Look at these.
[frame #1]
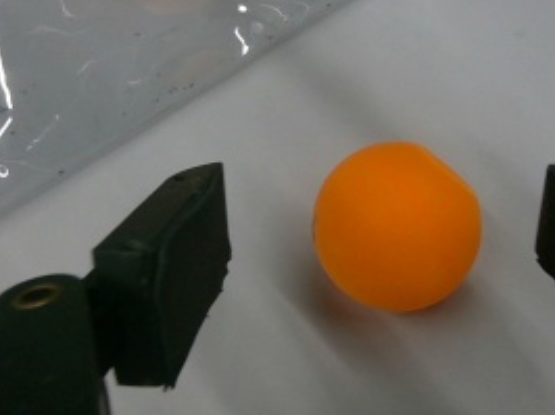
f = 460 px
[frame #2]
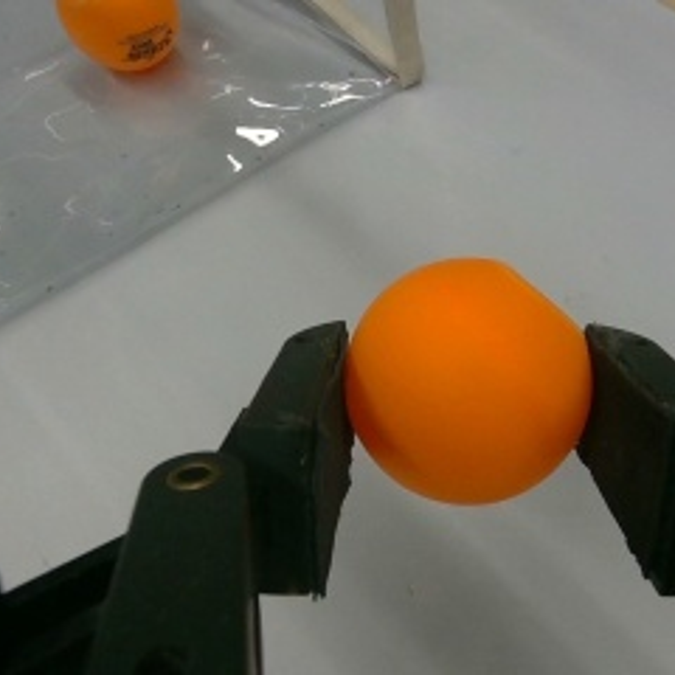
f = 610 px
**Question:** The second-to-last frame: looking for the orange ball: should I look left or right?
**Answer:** right

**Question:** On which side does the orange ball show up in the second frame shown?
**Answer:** right

